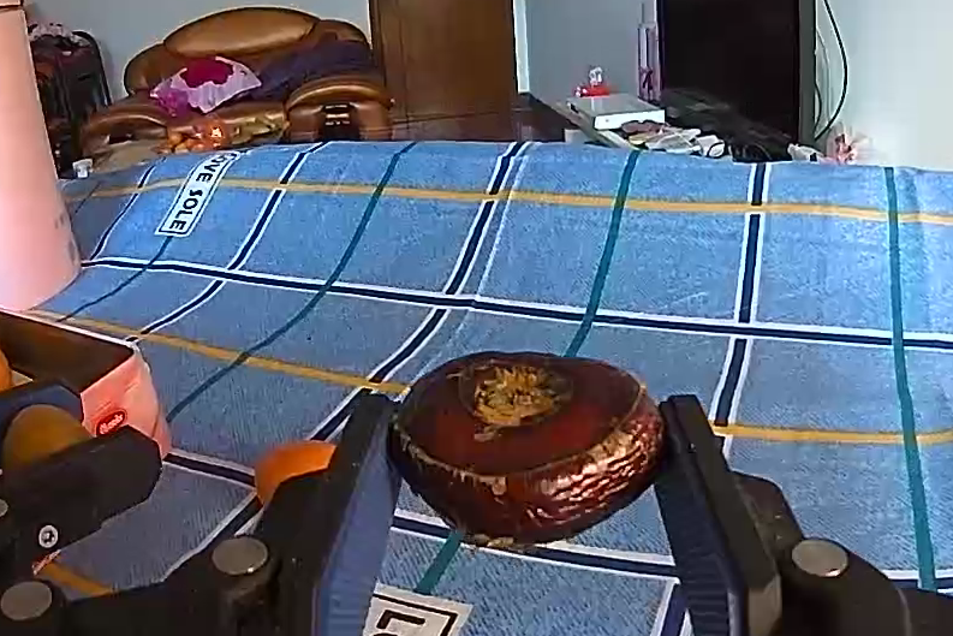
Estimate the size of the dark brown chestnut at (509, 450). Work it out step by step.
Actual size ≈ 4.1 cm
Opposite edges: (392, 450), (663, 450)
Size in the image = 663 − 392 = 271 px
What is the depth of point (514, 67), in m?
4.67
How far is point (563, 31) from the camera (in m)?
3.79
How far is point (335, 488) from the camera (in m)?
0.09
